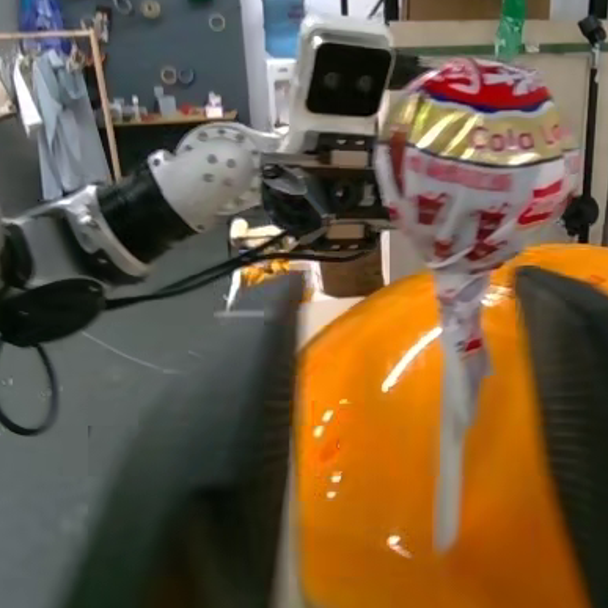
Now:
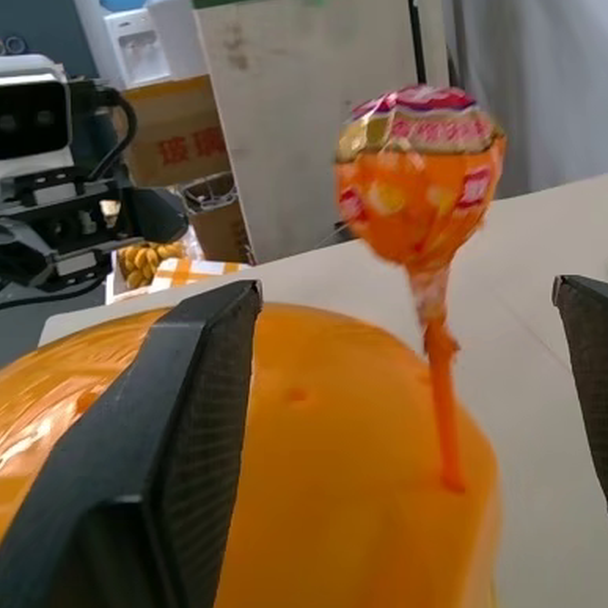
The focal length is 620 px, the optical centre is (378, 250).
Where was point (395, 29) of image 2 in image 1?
[568, 101]
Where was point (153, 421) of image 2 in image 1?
on the gripper
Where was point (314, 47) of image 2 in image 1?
hidden
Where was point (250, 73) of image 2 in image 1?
hidden
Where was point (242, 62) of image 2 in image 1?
hidden
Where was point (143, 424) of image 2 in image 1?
on the gripper
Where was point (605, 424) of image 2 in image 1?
on the gripper
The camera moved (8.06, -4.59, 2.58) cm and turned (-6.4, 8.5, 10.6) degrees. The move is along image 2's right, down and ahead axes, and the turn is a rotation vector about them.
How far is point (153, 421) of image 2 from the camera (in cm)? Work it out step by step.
Match in image 1: it moves with the camera, so can't triangulate
Depth ~ 6.4 cm
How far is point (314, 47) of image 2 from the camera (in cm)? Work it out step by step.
Match in image 1: hidden, so can't triangulate
Depth ~ 102.4 cm
